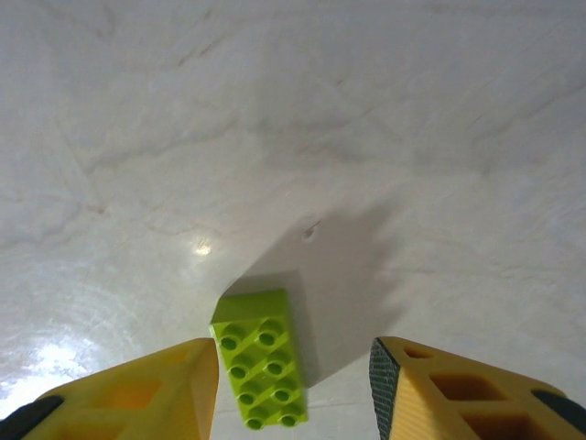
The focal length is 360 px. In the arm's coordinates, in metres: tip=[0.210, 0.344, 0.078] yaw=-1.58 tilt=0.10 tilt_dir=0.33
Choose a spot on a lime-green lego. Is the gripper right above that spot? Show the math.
Lime-green lego: pixel (251, 327)
Spot straight below the gripper: (298, 249)
Offset right in the image ≈ -0.019 m
Offset up in the image ≈ -0.027 m
Image right, in the arm's axes = (cos(yaw), sin(yaw)) = (cos(-1.58), sin(-1.58)) = (-0.009, -1.000)
Image up, in the arm's axes = (-sin(yaw), cos(yaw)) = (1.000, -0.009)
Move = offset right × image right + offset up × image up = -0.019 × (-0.009, -1.000) + (-0.027) × (1.000, -0.009) = (-0.027, 0.019) m
New position = tip + move = (0.210, 0.344) + (-0.027, 0.019) = (0.183, 0.363) m
Distance to move = √((-0.027)² + 0.019²) = 0.033 m
Lined up (within 0.02 m)? 0.033 ≥ 0.02, so no
